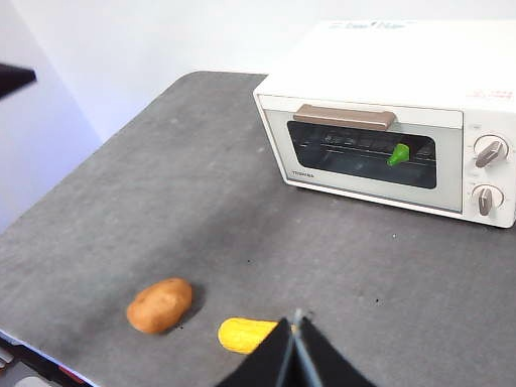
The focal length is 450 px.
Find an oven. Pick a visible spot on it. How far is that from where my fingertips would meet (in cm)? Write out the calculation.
Where the fingertips would meet: pixel (295, 327), depth: about 13.4 cm
Oven: pixel (409, 110), depth: about 53.7 cm
Ahead = object depth - fingertip depth = 53.7 - 13.4 = 40.3 cm
Right of the fingertips: about 13.4 cm
Down from the fingertips: about -17.9 cm
Distance = sqrt(ahead^2 + right^2 + down^2) = sqrt(40.3^2 + 13.4^2 + (-17.9)^2) = 46.1 cm
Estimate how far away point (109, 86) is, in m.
1.463
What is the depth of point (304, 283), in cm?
65.0
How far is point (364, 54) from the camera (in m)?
0.633
